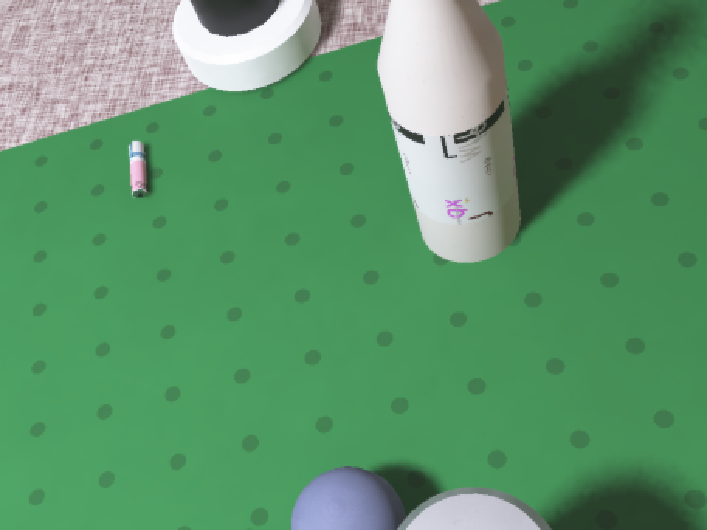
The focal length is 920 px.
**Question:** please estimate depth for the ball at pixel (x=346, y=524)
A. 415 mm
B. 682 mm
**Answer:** A.

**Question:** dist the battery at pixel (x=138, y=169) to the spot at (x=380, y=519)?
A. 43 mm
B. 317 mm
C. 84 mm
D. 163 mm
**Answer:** B.

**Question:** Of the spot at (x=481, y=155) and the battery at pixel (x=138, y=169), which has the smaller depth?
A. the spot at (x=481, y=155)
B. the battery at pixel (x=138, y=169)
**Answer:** A.

